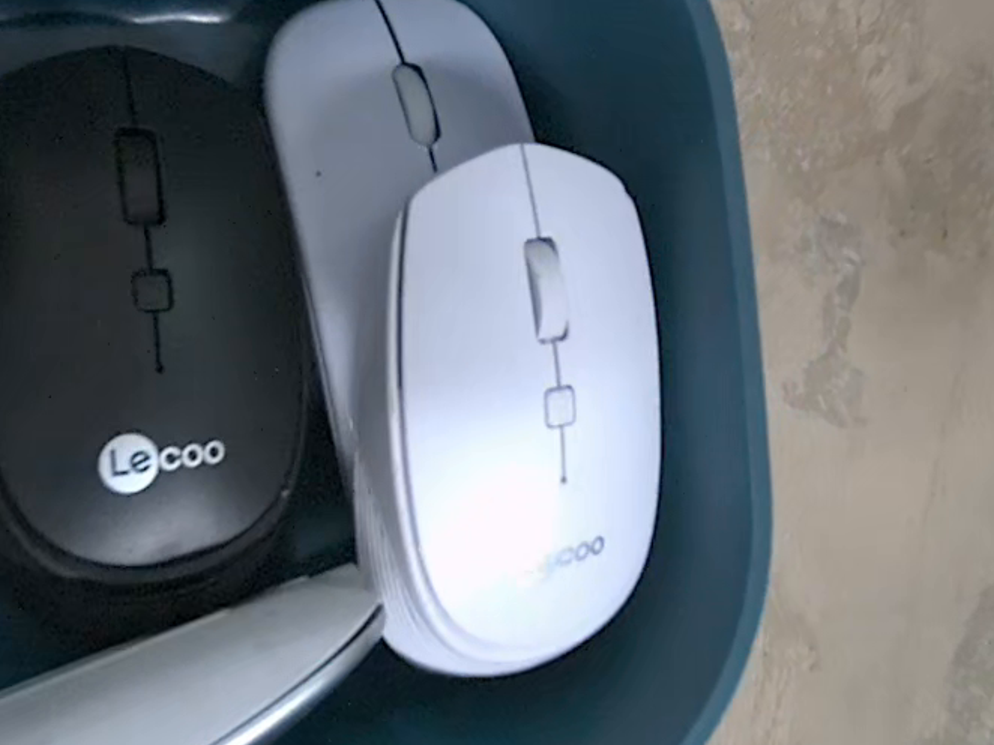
From the image, the width of the rounded white mouse at 511,446 is estimated at 56 millimetres.
